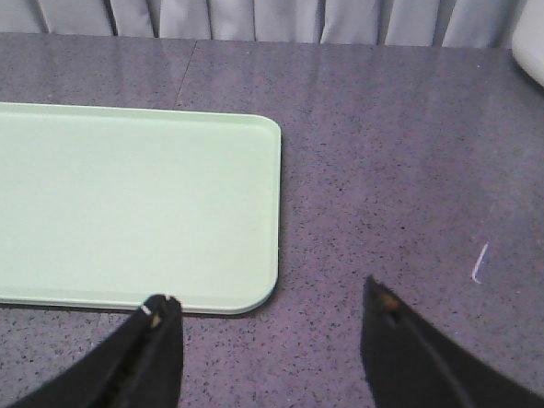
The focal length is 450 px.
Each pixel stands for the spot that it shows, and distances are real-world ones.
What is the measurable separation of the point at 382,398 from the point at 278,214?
290mm

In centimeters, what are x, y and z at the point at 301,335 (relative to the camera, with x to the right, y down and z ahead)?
(2.0, 9.0, 31.2)

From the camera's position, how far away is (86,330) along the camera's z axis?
309mm

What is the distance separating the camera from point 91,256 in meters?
0.35

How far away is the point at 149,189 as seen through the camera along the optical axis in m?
0.41

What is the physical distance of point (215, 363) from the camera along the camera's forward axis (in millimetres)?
295

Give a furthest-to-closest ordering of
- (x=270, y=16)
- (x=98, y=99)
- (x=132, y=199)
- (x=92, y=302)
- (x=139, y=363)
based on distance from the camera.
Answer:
1. (x=270, y=16)
2. (x=98, y=99)
3. (x=132, y=199)
4. (x=92, y=302)
5. (x=139, y=363)

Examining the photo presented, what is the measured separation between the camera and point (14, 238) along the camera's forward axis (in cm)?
36.4

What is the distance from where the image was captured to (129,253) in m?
0.36

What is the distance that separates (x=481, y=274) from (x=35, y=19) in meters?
0.70

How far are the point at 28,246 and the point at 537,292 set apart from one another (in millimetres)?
392

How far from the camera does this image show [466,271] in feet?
1.19

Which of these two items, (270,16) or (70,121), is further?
(270,16)

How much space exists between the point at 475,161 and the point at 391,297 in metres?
0.41

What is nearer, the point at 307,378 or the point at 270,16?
the point at 307,378

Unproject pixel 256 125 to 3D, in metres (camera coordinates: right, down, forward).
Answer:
(-0.017, -0.087, 0.501)

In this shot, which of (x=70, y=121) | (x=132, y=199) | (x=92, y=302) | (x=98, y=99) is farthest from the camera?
(x=98, y=99)

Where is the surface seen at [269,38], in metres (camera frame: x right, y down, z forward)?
(-0.004, -0.254, 0.695)

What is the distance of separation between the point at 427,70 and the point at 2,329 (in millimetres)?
576

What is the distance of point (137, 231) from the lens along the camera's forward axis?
37.6 centimetres

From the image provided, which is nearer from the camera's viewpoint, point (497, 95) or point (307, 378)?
point (307, 378)

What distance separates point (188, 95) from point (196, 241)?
0.825ft

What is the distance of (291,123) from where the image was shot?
515 millimetres
